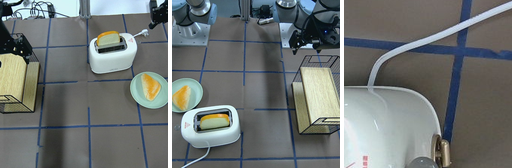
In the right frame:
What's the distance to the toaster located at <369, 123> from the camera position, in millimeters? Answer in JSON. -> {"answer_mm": 245}
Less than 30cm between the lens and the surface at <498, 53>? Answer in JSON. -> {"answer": false}
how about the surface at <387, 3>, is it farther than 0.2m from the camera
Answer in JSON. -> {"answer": true}
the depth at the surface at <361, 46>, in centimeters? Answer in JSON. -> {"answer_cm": 41.6}
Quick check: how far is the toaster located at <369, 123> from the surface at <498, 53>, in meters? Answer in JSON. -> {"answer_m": 0.185}
